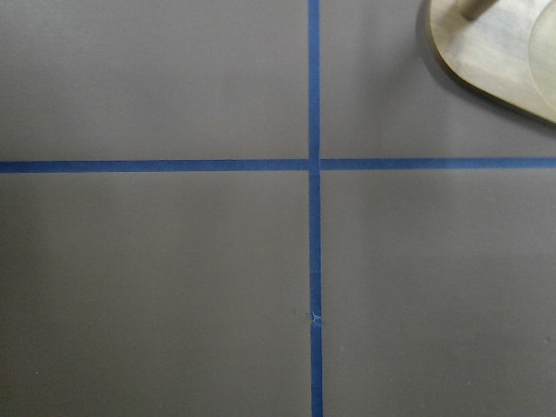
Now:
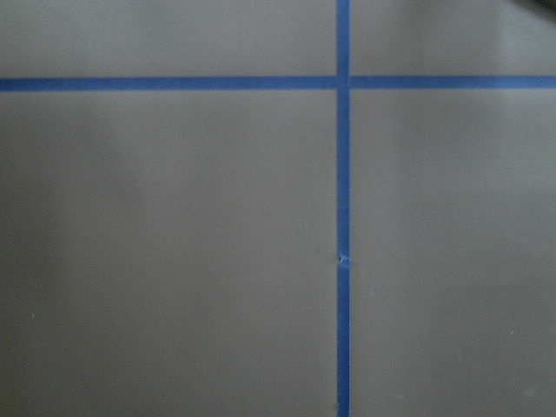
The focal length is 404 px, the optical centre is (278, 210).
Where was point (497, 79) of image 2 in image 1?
[446, 161]
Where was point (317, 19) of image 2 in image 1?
[291, 112]
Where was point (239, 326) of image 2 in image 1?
[223, 379]
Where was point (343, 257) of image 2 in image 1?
[316, 317]
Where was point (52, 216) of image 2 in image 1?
[58, 281]
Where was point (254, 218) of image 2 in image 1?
[237, 282]
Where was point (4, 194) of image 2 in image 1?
[16, 261]
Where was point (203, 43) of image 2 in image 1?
[194, 132]
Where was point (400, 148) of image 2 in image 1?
[365, 220]
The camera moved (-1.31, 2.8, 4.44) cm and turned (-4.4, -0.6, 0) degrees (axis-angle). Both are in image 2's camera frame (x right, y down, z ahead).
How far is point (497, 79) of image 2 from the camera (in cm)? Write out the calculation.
Match in image 1: (446, 161)
Lens distortion: small
Without the rotation = (446, 161) rotated by (4.4, 0.6, 0) degrees = (453, 129)
Parallax in y = 129 − 79 = 50 px
Pixels from centre = 129 − 210 = -81 px
Depth = (focal length × move down − pixels from centre × move ahead) ÷ parallax = (404 × 2.8 − (-81) × 4.44) ÷ 50 = (1131.2 − (-359.64)) ÷ 50 = 1490.84 ÷ 50 = 29.8 cm
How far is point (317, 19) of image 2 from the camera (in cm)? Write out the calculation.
Match in image 1: (291, 112)
Lens distortion: small
Without the rotation = (291, 112) rotated by (4.4, 0.6, 0) degrees = (296, 78)
Parallax in y = 78 − 19 = 59 px
Pixels from centre = 78 − 210 = -132 px
Depth = (focal length × move down − pixels from centre × move ahead) ÷ parallax = (404 × 2.8 − (-132) × 4.44) ÷ 59 = (1131.2 − (-586.08)) ÷ 59 = 1717.28 ÷ 59 = 29.1 cm
